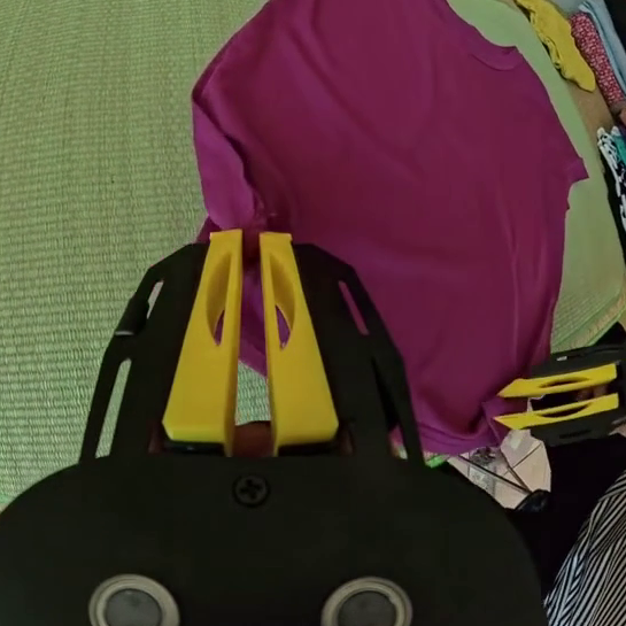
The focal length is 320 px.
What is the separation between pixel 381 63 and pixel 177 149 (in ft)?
0.987

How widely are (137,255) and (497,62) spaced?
28.04 inches

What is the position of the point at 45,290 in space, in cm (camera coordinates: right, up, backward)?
(-23.3, 0.9, -22.1)

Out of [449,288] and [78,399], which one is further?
[449,288]

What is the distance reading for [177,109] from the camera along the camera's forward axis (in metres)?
0.261

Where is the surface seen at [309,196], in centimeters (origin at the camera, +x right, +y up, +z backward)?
(-0.1, 11.4, -30.8)

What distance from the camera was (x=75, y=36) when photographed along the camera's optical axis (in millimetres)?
203

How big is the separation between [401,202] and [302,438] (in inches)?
13.18

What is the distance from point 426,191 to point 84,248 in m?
0.380

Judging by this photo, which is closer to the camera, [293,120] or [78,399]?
[78,399]

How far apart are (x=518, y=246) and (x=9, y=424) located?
662 millimetres

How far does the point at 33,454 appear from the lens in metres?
0.216

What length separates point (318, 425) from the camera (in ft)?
0.232

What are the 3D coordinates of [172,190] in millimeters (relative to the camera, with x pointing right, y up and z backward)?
(-129, 112, -265)

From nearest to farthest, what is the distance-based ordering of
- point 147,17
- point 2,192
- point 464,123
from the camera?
point 2,192, point 147,17, point 464,123

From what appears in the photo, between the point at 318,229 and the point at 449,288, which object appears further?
the point at 449,288

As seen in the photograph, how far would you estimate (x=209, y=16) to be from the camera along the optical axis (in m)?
0.265

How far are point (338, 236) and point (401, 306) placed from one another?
0.336 ft

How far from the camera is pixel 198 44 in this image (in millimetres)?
262

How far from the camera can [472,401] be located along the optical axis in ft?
1.279

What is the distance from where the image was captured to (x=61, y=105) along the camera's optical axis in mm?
210

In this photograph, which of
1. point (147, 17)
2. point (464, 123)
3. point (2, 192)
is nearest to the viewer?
point (2, 192)

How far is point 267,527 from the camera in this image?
0.050m
